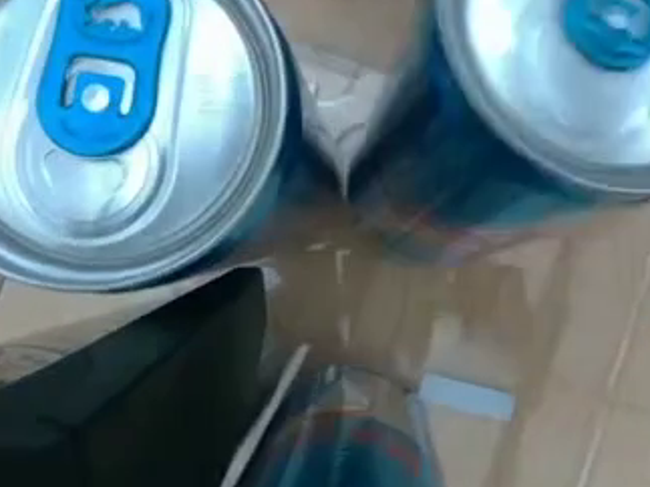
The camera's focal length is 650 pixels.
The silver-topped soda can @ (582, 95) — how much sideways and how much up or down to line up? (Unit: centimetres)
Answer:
1.0 centimetres to the right, then 3.8 centimetres up.
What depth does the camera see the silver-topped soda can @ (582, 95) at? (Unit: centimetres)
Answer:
8.0 centimetres.
